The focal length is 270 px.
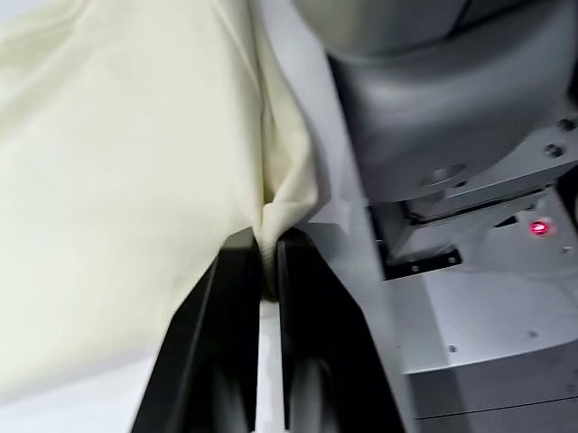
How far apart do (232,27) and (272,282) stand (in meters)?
0.102

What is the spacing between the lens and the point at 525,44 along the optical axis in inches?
4.22

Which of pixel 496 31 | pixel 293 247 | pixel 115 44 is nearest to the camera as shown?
pixel 293 247

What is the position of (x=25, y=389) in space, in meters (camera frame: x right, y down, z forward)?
(-0.109, 0.068, 0.111)

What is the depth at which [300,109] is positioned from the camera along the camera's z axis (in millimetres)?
97

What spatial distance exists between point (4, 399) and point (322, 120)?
17.9 cm

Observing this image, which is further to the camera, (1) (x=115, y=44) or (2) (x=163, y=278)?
(1) (x=115, y=44)

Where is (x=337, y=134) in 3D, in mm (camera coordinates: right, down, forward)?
(19, -34, 101)

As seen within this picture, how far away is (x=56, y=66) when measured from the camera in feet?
0.508

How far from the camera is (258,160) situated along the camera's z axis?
0.093 meters

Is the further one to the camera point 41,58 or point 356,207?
point 41,58

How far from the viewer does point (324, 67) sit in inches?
4.20

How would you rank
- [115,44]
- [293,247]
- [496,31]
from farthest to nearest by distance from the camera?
[115,44], [496,31], [293,247]

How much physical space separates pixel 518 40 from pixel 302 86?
88mm

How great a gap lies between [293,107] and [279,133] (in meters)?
0.011

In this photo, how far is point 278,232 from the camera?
0.080 m

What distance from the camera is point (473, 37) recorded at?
0.336ft

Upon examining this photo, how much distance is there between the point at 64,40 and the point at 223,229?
0.534ft

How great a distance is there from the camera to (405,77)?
10.9cm

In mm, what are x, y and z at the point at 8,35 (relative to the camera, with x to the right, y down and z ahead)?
(-177, -122, 165)

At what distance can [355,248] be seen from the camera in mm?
94

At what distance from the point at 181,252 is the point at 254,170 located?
0.138ft
